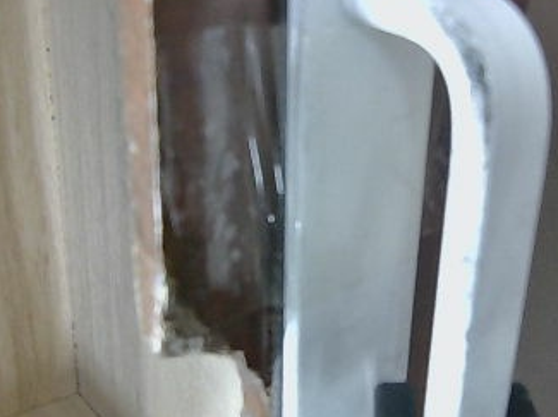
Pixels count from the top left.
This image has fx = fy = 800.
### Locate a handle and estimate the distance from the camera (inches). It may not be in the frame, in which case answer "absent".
(493, 249), 4in

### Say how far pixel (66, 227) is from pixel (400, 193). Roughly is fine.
Approx. 9in

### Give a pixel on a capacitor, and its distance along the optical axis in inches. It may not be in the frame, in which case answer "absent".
absent

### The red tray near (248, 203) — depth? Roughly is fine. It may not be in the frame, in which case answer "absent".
absent

